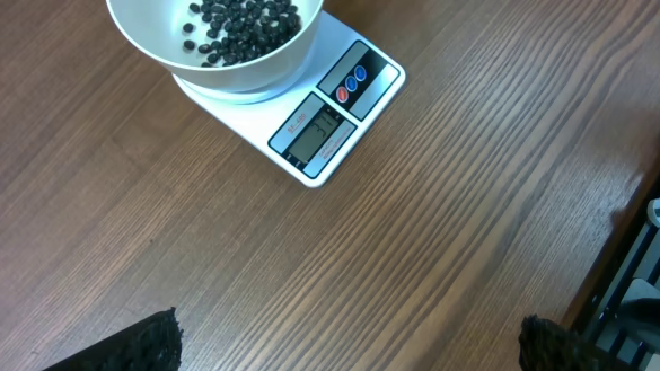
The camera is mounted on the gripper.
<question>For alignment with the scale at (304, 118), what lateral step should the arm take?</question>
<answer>left 2.0 inches</answer>
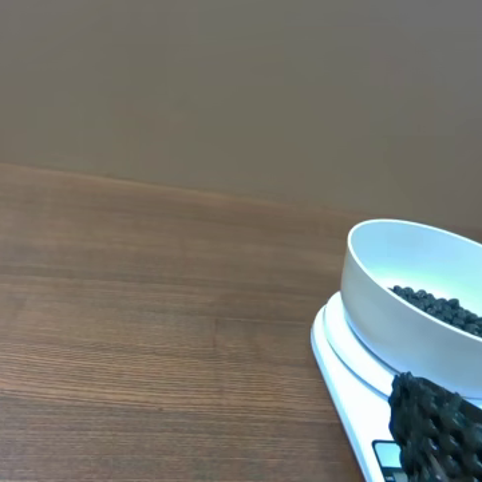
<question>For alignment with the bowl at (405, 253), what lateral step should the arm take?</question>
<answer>right 7.3 inches</answer>
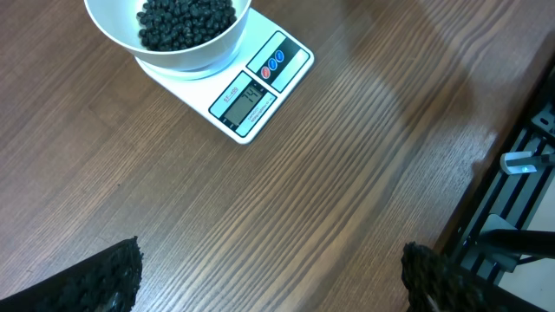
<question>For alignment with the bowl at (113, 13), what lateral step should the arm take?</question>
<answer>left 7.0 inches</answer>
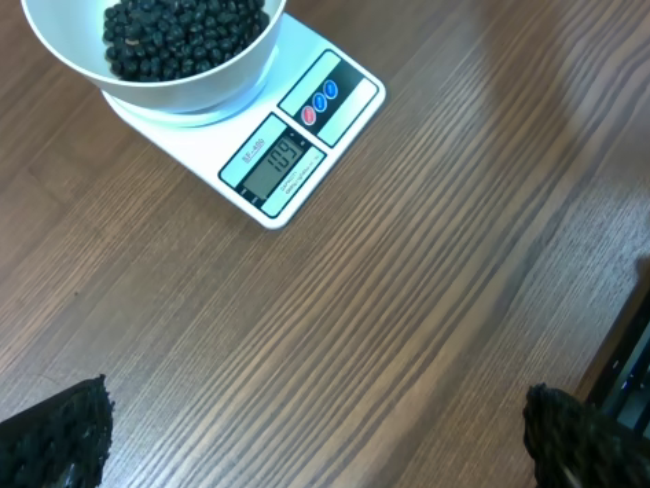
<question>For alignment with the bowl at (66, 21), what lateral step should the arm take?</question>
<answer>left 7.0 inches</answer>
